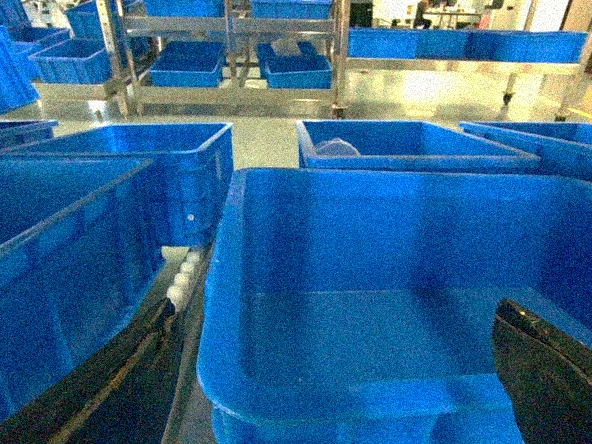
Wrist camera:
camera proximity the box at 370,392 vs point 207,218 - the box at 370,392
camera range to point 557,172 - 64.6 cm
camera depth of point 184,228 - 61.6 cm
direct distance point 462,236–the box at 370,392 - 38.0 cm
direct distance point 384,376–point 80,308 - 30.1 cm
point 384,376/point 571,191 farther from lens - point 571,191
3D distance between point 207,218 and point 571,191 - 52.2 cm
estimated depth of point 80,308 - 35.3 cm
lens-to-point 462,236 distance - 47.4 cm
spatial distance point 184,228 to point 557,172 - 64.4 cm
